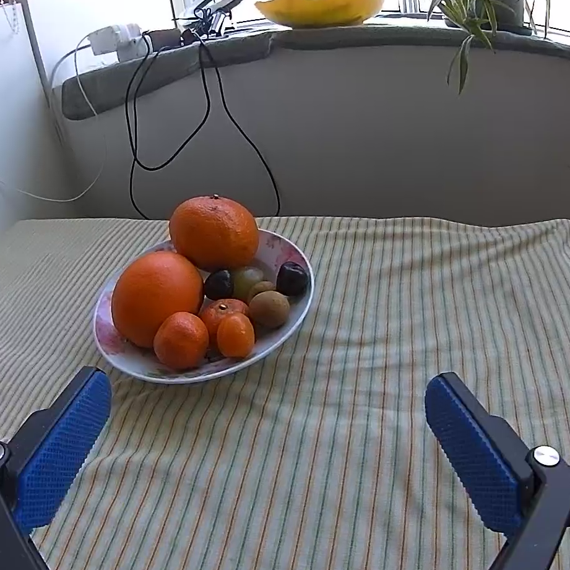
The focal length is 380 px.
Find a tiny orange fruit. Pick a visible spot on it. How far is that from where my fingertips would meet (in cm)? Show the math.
Where the fingertips would meet: at (268, 370), depth ≈ 12.9 cm
Tiny orange fruit: at (182, 336), depth ≈ 23.1 cm
Forward = object depth - fingertip depth = 23.1 - 12.9 = 10.2 cm
Right of the fingertips ≈ -5.3 cm
Down from the fingertips ≈ 0.8 cm
Total distance = √(forward² + right² + down²) = √(10.2² + (-5.3)² + 0.8²) = 11.5 cm
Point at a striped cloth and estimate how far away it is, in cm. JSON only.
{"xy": [278, 517], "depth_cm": 17.2}
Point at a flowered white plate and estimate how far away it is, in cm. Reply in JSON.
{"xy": [275, 249], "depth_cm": 32.8}
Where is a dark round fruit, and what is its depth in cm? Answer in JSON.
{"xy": [292, 277], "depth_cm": 27.1}
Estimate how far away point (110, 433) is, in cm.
22.8
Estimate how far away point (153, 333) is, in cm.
25.3
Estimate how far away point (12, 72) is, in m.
0.516
